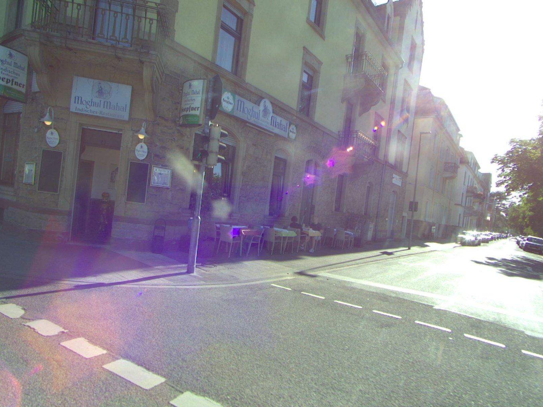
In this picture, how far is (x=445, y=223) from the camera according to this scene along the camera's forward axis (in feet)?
143

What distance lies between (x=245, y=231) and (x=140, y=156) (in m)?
3.30

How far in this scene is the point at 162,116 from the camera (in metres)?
8.31

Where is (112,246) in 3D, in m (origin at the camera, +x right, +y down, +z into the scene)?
(-3.84, 1.00, 7.96)

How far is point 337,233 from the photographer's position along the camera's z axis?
50.5 feet

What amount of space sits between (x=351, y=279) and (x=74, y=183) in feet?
24.0

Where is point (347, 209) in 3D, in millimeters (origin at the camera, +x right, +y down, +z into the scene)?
(4044, 294, 18041)

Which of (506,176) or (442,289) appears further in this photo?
(506,176)

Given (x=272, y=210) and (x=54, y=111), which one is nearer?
(x=54, y=111)

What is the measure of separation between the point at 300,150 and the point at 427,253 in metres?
11.6

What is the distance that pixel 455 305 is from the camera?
709cm

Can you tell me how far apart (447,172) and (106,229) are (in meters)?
38.2

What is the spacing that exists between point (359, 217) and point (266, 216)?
689cm

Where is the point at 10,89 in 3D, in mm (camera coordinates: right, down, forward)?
(-6001, -2532, 7572)

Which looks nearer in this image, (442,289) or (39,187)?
(39,187)

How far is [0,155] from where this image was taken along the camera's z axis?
9.60 metres

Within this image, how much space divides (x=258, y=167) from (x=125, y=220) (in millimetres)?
4938

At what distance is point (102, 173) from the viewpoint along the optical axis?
9.75m

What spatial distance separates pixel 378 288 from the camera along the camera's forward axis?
799 cm

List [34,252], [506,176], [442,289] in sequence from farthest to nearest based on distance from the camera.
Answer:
1. [506,176]
2. [442,289]
3. [34,252]

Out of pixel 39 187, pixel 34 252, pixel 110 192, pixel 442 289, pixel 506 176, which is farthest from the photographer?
pixel 506 176

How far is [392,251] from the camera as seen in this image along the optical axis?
59.6 feet

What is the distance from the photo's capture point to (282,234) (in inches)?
425
